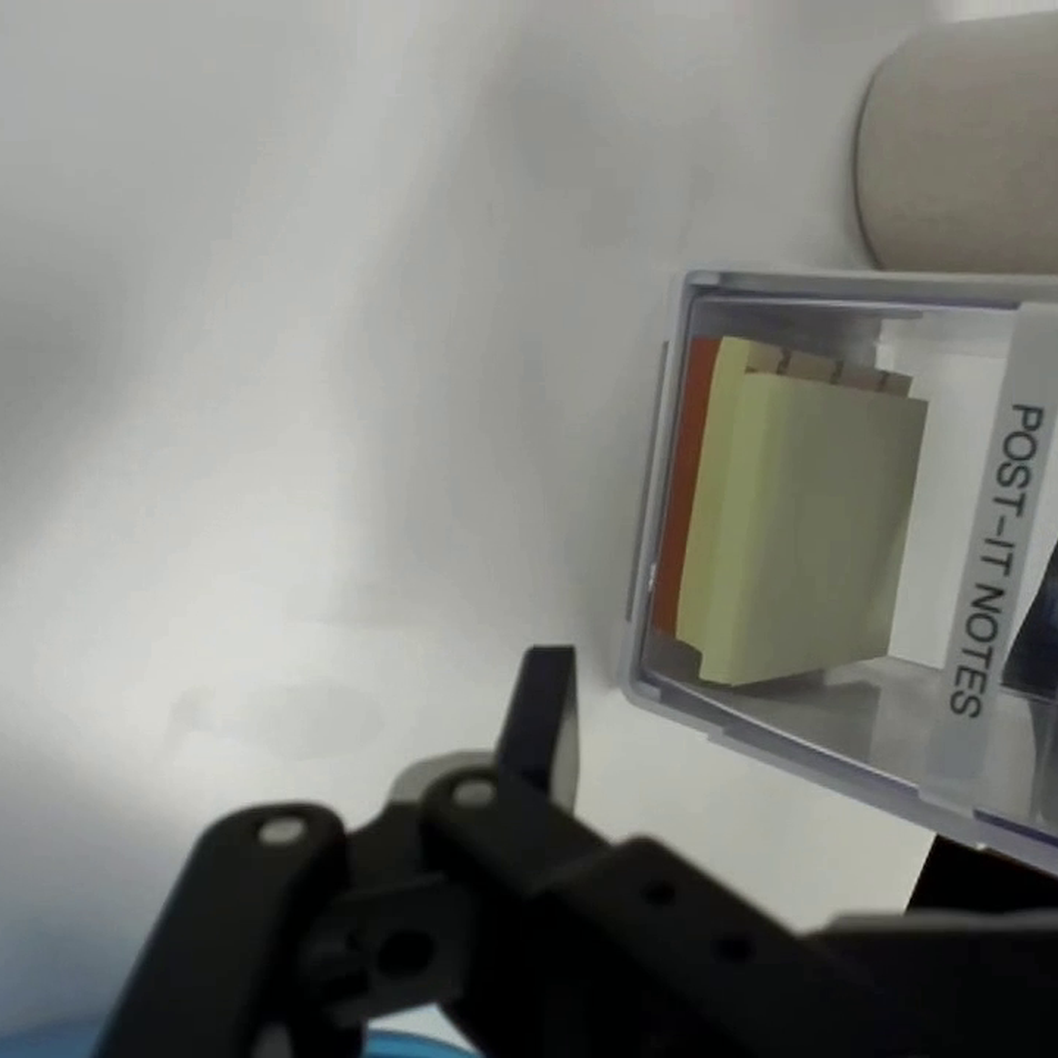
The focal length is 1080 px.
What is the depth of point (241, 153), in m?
0.186
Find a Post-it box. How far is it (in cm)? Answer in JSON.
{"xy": [1005, 475], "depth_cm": 21.0}
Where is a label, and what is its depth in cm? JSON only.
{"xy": [1045, 321], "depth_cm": 20.6}
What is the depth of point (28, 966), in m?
0.186
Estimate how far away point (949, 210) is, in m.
0.304
